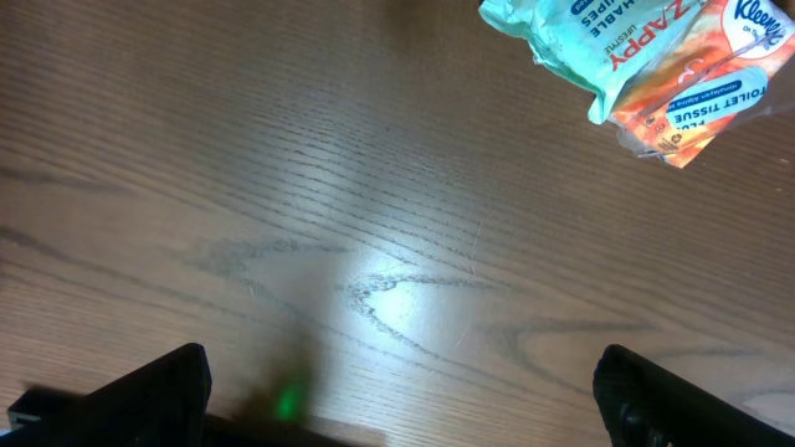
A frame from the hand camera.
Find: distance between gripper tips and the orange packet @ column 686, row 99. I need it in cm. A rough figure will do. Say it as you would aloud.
nineteen centimetres

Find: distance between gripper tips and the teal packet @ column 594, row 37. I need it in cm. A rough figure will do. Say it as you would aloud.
sixteen centimetres

